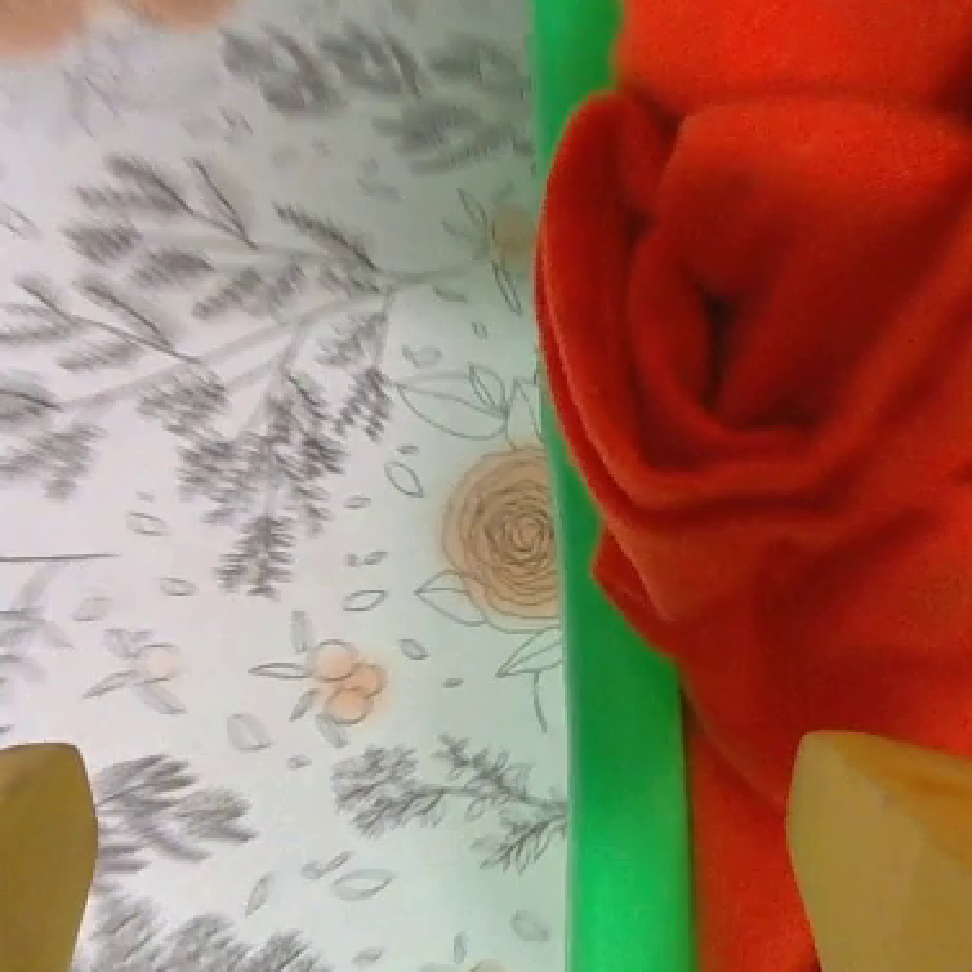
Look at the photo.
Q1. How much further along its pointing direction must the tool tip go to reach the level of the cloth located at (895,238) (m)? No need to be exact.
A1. Around 0.03 metres.

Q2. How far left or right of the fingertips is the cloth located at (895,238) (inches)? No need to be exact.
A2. 2 inches right.

